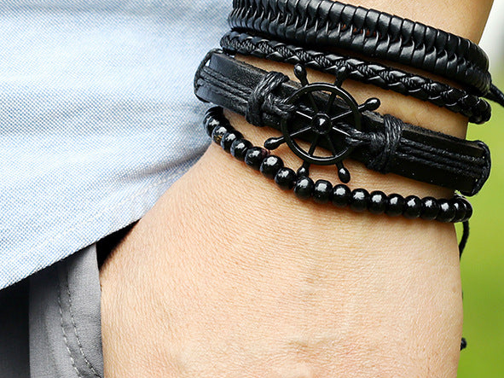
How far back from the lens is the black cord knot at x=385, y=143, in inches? 10.3
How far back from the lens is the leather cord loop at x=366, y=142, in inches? 10.4
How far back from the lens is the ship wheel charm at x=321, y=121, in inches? 10.3
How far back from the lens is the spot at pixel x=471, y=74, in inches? 10.8
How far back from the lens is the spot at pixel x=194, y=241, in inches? 10.5
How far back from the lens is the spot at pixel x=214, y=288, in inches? 10.3
